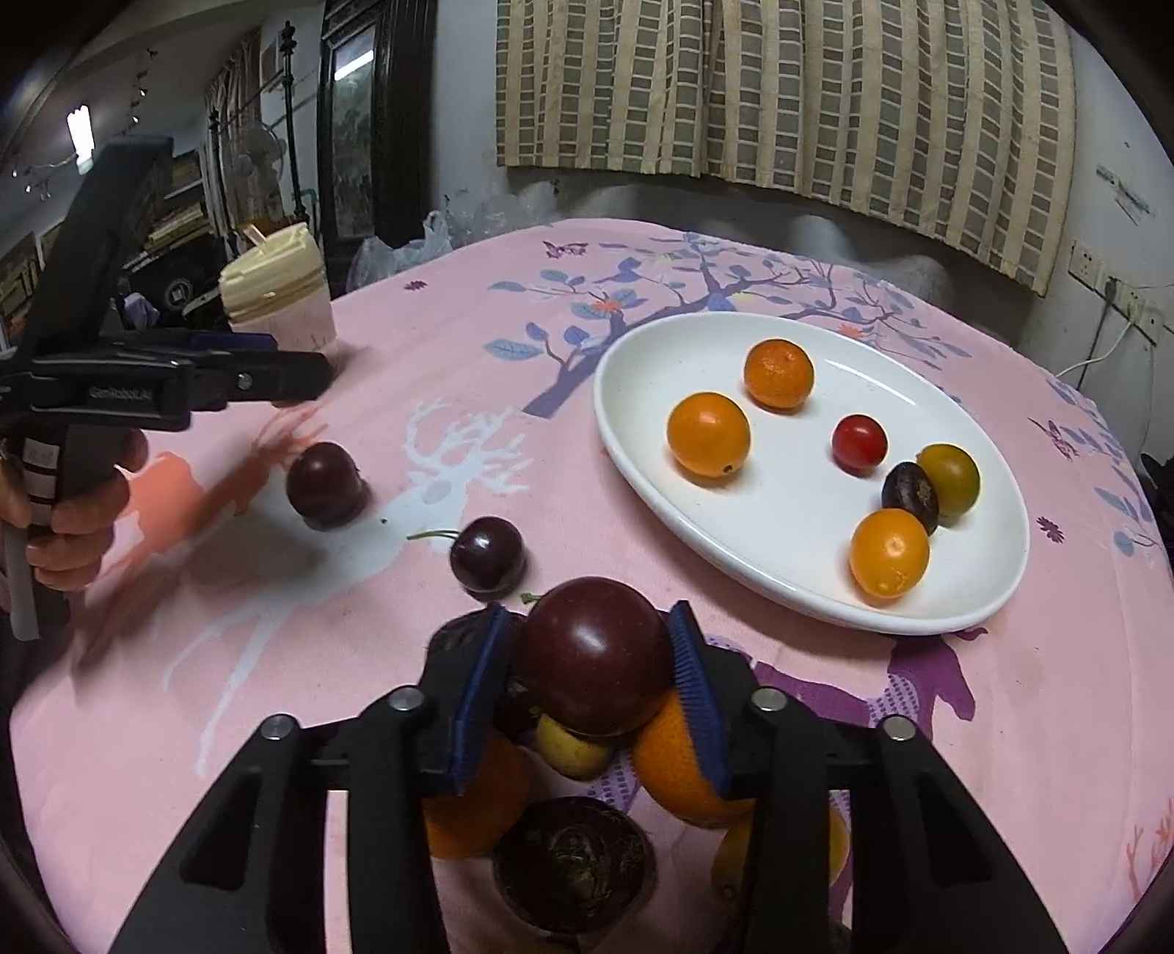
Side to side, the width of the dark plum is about 3.9 centimetres.
